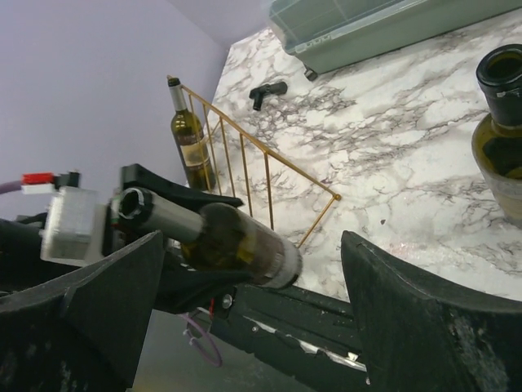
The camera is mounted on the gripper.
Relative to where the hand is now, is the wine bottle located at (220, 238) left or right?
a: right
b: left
b
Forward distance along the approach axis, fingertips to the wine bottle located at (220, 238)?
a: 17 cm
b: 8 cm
b
